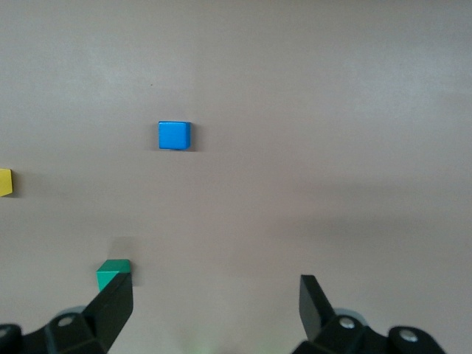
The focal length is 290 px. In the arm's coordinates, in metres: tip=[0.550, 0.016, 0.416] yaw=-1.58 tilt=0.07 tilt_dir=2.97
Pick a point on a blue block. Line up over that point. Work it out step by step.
Blue block: at (174, 133)
Going straight down, the gripper lands at: (232, 170)
Error right in the picture ≈ -0.103 m
Error up in the picture ≈ 0.076 m
Picture right, in the arm's axes = (cos(yaw), sin(yaw)) = (cos(-1.58), sin(-1.58)) = (-0.009, -1.000)
Picture up, in the arm's axes = (-sin(yaw), cos(yaw)) = (1.000, -0.009)
Move = error right × picture right + error up × picture up = -0.103 × (-0.009, -1.000) + 0.076 × (1.000, -0.009) = (0.077, 0.102) m
Target = tip + move = (0.550, 0.016) + (0.077, 0.102) = (0.627, 0.118) m
Length of the move = √(0.077² + 0.102²) = 0.128 m
Lined up to begin with (within 0.02 m)? 0.128 ≥ 0.02, so no
